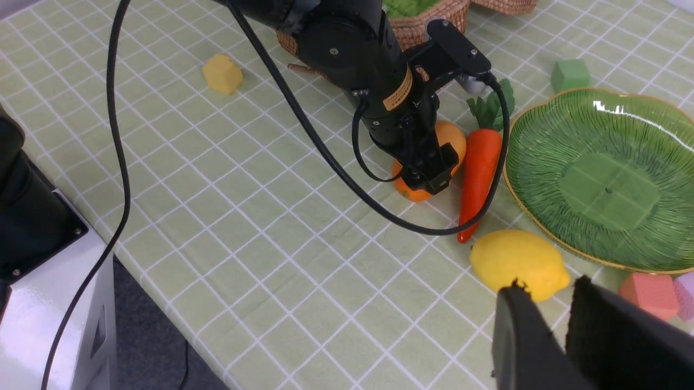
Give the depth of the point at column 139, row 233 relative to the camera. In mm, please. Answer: 556 mm
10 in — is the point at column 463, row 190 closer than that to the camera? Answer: No
